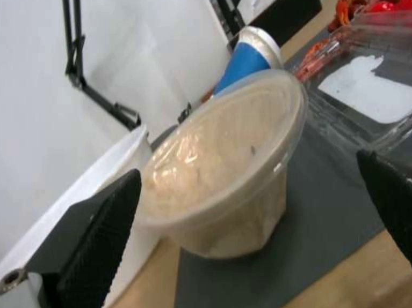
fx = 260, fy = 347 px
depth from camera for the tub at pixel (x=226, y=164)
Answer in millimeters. Roughly 273mm from the viewpoint.
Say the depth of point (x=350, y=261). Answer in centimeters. 14.8cm, roughly.
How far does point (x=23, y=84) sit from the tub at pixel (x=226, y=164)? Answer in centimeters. It's about 71.7cm.
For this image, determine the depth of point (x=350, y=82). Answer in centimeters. Around 24.6cm.
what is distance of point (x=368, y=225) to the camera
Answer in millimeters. 153mm, roughly.
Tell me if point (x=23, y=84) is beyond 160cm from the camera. No
